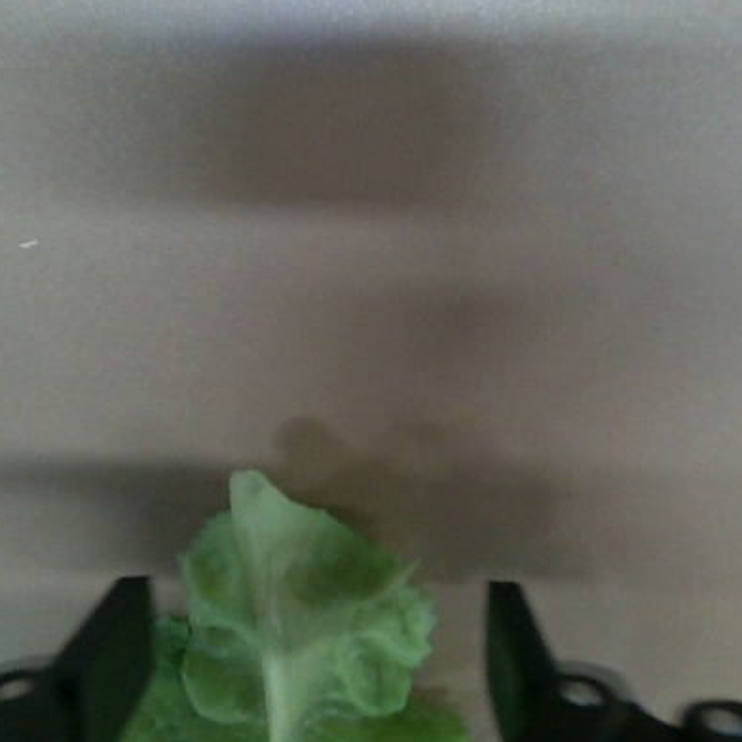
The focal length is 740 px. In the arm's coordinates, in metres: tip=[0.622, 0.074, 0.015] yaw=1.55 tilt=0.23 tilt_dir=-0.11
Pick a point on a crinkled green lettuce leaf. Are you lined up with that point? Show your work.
Crinkled green lettuce leaf: at (300, 676)
Spot straight below the gripper: (324, 612)
Offset right in the picture ≈ -0.007 m
Offset up in the picture ≈ -0.017 m
Picture right, in the arm's axes = (cos(yaw), sin(yaw)) = (cos(1.55), sin(1.55)) = (0.021, 1.000)
Picture up, in the arm's axes = (-sin(yaw), cos(yaw)) = (-1.000, 0.021)
Move = offset right × picture right + offset up × picture up = -0.007 × (0.021, 1.000) + (-0.017) × (-1.000, 0.021) = (0.017, -0.007) m
Target = tip + move = (0.622, 0.074) + (0.017, -0.007) = (0.639, 0.067) m
Length of the move = √(0.017² + (-0.007)²) = 0.018 m
Lined up (within 0.02 m)? 0.018 < 0.02, so yes
